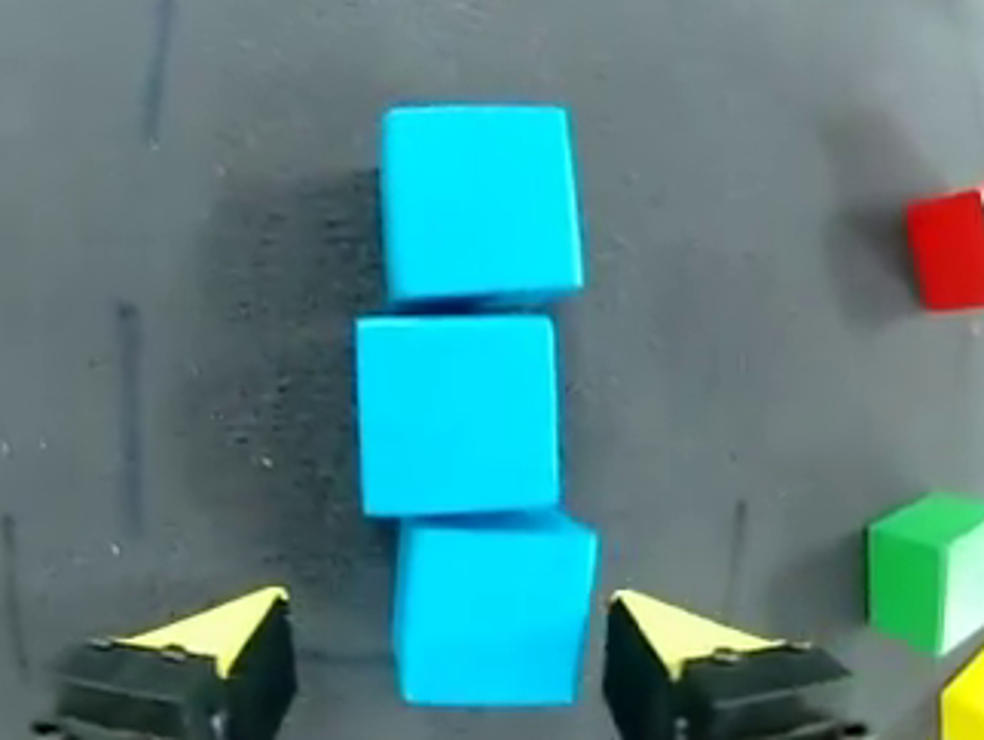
Was the camera aimed too far left to have the green cube at 939,551 centred? Answer: Yes
To bring the green cube at 939,551 to the middle of the view, should the image content be dragged left or right? Answer: Left
